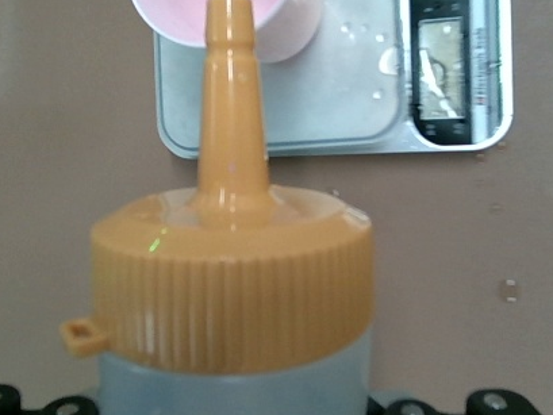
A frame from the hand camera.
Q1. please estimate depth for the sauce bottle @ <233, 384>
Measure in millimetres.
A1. 83 millimetres

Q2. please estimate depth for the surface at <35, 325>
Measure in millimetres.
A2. 393 millimetres

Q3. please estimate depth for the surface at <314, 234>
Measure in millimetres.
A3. 139 millimetres

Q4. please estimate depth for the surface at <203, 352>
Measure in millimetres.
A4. 82 millimetres

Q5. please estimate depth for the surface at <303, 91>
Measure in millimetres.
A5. 282 millimetres

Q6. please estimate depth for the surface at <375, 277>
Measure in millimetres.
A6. 315 millimetres

